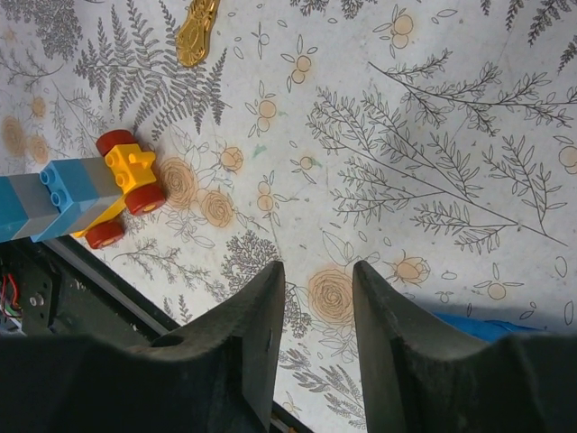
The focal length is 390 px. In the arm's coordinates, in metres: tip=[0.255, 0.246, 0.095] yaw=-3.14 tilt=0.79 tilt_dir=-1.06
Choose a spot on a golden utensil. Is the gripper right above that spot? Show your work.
Golden utensil: pixel (193, 38)
Where the gripper would land: (388, 223)
Offset right in the image ≈ -0.137 m
Offset up in the image ≈ 0.116 m
Image right, in the arm's axes = (cos(yaw), sin(yaw)) = (cos(-3.14), sin(-3.14)) = (-1.000, -0.002)
Image up, in the arm's axes = (-sin(yaw), cos(yaw)) = (0.002, -1.000)
Move = offset right × image right + offset up × image up = -0.137 × (-1.000, -0.002) + 0.116 × (0.002, -1.000) = (0.137, -0.116) m
Target = tip + move = (0.255, 0.246) + (0.137, -0.116) = (0.392, 0.130) m
Distance to move = √(0.137² + (-0.116)²) = 0.180 m
Lined up (within 0.02 m)? 0.180 ≥ 0.02, so no
